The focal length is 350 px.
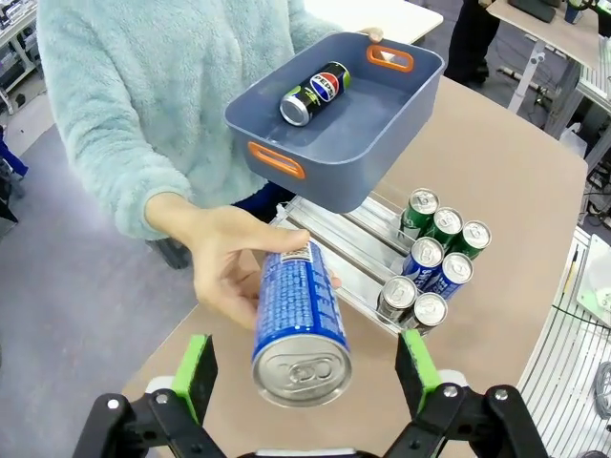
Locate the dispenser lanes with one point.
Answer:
(333, 243)

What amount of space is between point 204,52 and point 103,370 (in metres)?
1.589

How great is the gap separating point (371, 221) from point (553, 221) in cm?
45.5

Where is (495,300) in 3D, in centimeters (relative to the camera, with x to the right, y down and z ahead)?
(37.7, 13.5, 60.4)

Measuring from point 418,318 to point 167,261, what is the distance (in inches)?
55.52

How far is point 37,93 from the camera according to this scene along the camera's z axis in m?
2.661

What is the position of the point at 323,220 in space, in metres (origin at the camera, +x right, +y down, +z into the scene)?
(0.035, -0.023, 0.702)

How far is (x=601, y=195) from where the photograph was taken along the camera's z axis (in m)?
1.515

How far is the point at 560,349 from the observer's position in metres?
0.656

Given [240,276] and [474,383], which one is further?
[474,383]

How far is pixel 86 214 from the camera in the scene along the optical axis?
1.852 metres

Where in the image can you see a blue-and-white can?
(300, 323)

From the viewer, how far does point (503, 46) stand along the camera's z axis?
2.511 m

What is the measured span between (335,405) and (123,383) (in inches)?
51.79

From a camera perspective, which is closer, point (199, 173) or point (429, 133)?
point (199, 173)

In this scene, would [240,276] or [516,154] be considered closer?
[240,276]

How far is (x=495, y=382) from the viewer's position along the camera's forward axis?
531 mm

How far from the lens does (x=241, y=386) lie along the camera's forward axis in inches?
22.18

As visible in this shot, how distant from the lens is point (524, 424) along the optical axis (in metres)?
0.074
